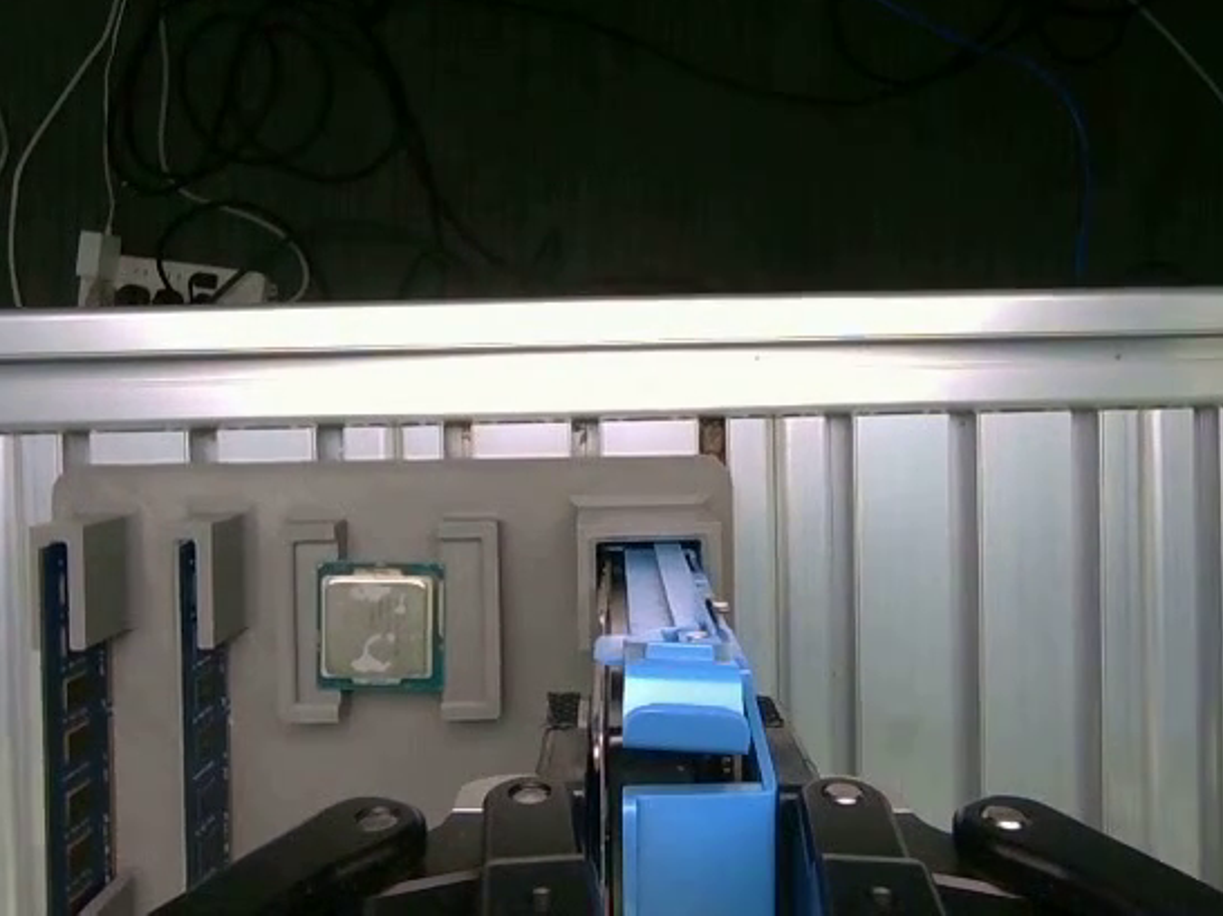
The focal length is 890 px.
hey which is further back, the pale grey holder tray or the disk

My answer is the pale grey holder tray.

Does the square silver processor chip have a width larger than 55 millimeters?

No

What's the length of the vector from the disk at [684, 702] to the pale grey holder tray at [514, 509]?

roughly 149 millimeters

